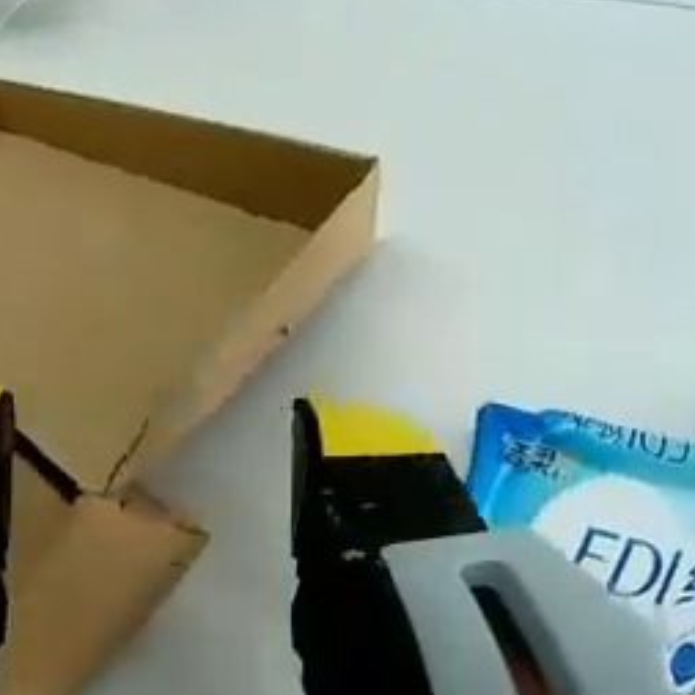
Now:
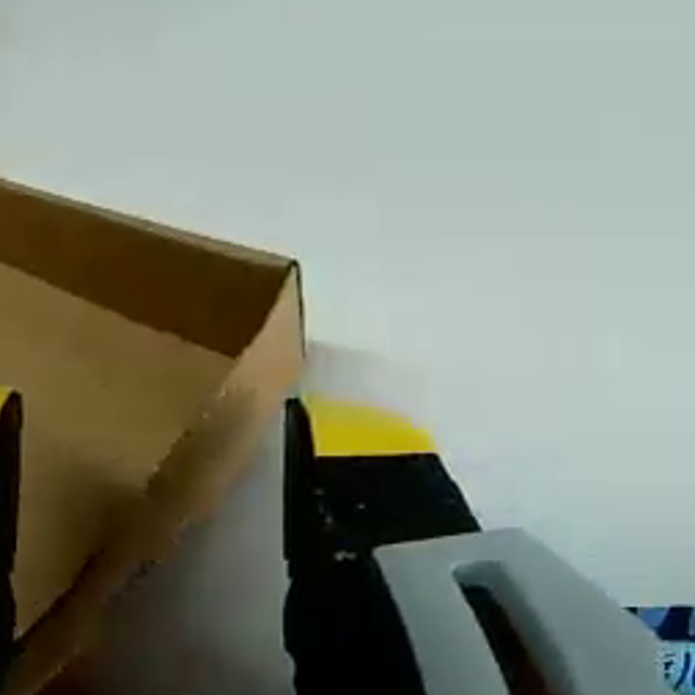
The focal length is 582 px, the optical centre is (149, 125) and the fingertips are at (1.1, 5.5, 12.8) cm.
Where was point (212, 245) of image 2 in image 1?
[310, 145]
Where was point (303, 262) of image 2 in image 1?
[380, 160]
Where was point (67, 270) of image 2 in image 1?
[185, 174]
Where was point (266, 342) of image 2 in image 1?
[342, 217]
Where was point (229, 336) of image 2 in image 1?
[312, 214]
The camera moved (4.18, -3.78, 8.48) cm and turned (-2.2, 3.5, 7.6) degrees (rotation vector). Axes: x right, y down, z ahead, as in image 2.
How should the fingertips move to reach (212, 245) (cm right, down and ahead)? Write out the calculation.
Match in image 1: (310, 145)
Lens distortion: small
Corrected for the turn = (310, 145) rotated by (2.2, -3.5, -7.6) degrees = (272, 104)
Disparity in y = 104 - 245 = -141 px
Pixels from centre = 104 - 125 = -21 px
Depth = (focal length * move down - pixels from centre * move ahead) / disparity = (582 * (-3.78) - (-21) * 8.48) / (-141) = (-2199.96 - (-178.08)) / (-141) = -2021.88 / (-141) = 14.3 cm
Right of the camera = (x - centre x) * depth / focal length = (212 - 149) * 14.3 / 582 = 1.5 cm
Down from the camera = (y - centre y) * depth / focal length = (245 - 125) * 14.3 / 582 = 2.9 cm
From the fingertips = (right, down, depth) - fingertips = (1.5, 2.9, 14.3) - (1.1, 5.5, 12.8) = (0.4, -2.6, 1.5) cm
Would closing now pinch that exact spot? no
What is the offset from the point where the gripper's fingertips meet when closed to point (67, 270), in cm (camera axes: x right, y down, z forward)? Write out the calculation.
Match in image 1: (185, 174)
Lens distortion: small
Corrected for the turn = (185, 174) rotated by (2.2, -3.5, -7.6) degrees = (154, 149)
Disparity in y = 149 - 270 = -121 px
Pixels from centre = 149 - 125 = 24 px
Depth = (focal length * move down - pixels from centre * move ahead) / disparity = (582 * (-3.78) - 24 * 8.48) / (-121) = (-2199.96 - 203.52) / (-121) = -2403.48 / (-121) = 19.9 cm
Right of the camera: about -2.9 cm
Down from the camera: about 5.1 cm
From the fingertips = (right, down, depth) - fingertips = (-2.9, 5.1, 19.9) - (1.1, 5.5, 12.8) = (-4.0, -0.4, 7.1) cm
Would closing now pinch that exact spot? no
